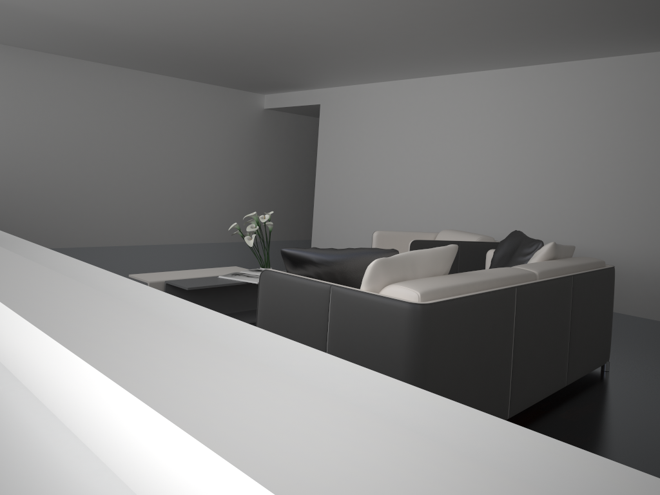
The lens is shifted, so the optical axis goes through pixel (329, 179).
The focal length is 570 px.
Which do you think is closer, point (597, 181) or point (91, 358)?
point (91, 358)

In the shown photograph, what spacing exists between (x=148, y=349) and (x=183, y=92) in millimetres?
8498

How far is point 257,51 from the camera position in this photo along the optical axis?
6371 mm

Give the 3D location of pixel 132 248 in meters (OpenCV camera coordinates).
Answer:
(-2.73, 0.95, 7.84)

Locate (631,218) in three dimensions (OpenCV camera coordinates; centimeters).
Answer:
(288, 37, 542)

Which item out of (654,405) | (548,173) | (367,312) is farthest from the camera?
(548,173)

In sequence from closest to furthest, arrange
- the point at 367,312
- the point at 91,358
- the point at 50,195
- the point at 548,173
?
the point at 91,358
the point at 367,312
the point at 548,173
the point at 50,195

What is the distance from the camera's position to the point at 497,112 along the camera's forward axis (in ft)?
21.3

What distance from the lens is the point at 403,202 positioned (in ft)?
24.3

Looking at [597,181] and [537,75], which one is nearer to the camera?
[597,181]

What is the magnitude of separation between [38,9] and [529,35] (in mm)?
4473

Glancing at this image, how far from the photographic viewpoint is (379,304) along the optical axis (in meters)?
2.17

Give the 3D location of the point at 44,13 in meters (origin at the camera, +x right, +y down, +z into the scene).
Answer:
(-2.69, -1.56, 5.34)

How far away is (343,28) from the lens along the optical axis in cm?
520

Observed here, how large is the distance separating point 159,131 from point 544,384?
22.2 feet

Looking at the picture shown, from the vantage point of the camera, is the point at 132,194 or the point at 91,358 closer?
the point at 91,358

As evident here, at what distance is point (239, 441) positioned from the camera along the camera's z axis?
1.05 ft

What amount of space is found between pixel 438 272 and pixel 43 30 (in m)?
5.38

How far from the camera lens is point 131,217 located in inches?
319

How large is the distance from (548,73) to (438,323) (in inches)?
186

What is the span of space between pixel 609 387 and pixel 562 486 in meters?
3.35

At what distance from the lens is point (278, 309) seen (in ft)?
8.39

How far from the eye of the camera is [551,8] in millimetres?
4300
